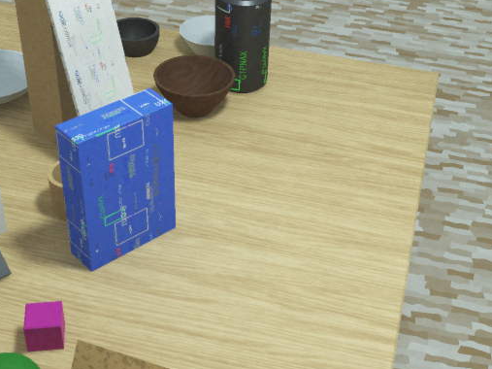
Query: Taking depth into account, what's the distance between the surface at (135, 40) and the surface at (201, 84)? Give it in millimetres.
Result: 121 mm
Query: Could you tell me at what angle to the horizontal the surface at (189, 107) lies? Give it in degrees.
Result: 59°
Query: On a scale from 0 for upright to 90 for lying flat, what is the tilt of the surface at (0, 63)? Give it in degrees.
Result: 47°
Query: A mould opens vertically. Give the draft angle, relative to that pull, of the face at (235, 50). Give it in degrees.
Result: 0°
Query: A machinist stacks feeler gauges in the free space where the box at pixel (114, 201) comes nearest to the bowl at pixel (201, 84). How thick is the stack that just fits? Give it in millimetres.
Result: 147 mm
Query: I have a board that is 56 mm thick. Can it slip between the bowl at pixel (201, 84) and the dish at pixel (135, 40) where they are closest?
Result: yes
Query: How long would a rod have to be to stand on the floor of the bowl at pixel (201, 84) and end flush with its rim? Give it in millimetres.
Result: 41 mm
